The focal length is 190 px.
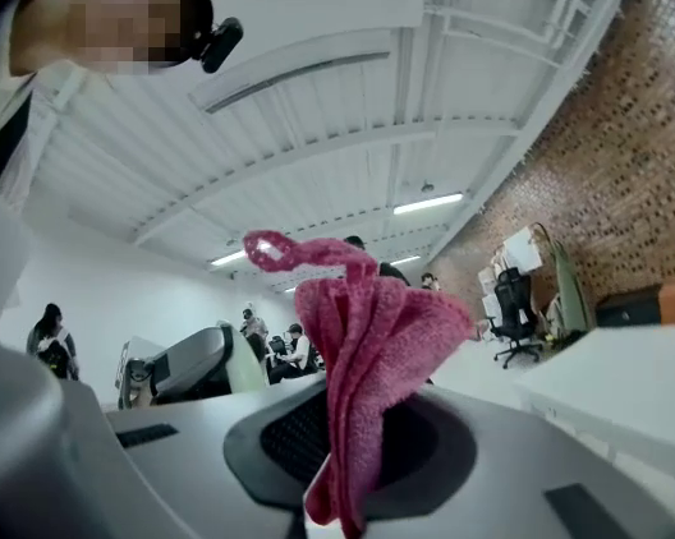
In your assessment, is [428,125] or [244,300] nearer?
[428,125]

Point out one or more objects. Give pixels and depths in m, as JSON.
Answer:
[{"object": "cloth", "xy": [372, 348], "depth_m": 0.077}]

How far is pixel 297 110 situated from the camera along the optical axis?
1.532 m

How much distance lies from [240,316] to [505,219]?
6.006m

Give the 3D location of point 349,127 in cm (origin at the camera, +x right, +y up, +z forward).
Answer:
(11.0, 154.0, 182.2)

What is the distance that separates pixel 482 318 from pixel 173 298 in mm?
6316

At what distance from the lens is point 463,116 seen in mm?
1713

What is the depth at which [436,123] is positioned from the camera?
1.775 metres

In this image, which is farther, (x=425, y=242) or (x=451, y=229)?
(x=425, y=242)

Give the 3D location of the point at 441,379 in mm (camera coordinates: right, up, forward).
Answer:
(1391, -1488, 2145)

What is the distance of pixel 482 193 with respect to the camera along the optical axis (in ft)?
9.315

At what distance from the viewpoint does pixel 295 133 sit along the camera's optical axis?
1.782m

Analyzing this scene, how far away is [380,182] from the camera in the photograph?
2.799 meters

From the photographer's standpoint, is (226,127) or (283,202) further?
(283,202)

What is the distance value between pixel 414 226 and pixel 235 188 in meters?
3.979

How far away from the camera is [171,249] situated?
3.014m

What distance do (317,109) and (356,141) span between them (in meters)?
0.518

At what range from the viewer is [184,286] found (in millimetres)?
3208
